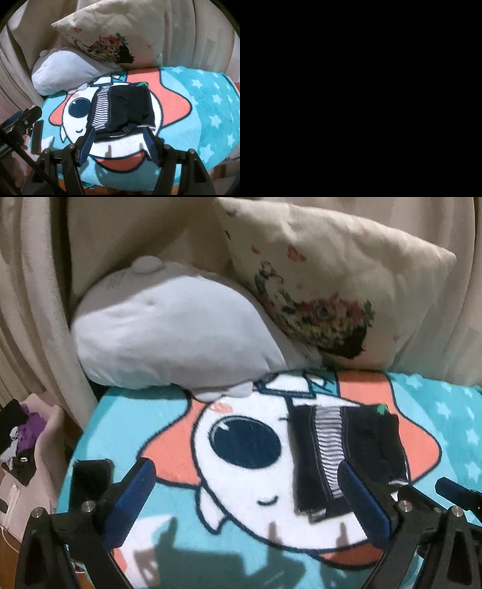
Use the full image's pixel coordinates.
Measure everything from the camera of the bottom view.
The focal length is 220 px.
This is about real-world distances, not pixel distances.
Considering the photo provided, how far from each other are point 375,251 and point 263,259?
0.160 meters

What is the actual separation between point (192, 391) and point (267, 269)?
0.233 metres

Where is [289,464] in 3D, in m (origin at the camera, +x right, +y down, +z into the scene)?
(0.066, 0.099, 0.280)

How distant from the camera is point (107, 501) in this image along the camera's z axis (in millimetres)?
68

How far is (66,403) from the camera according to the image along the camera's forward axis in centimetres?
32.9

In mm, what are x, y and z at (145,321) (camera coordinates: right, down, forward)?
(-140, -104, 281)

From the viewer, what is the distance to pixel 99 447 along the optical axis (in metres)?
0.285

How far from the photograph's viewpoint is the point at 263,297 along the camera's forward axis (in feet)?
1.045

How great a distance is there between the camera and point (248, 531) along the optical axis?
8.47 inches

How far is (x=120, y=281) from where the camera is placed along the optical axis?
0.278 m

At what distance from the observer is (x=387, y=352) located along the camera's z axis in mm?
349

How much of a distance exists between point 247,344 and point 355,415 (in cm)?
19.0

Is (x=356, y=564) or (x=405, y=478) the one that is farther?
(x=405, y=478)

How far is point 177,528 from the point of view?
0.215m

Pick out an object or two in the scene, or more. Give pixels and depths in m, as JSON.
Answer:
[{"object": "pillow", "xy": [325, 276], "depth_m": 0.245}, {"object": "plush", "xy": [172, 339], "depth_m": 0.291}]

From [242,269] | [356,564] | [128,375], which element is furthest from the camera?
[128,375]

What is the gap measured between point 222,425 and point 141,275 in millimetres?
273

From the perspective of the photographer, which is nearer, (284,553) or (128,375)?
(284,553)
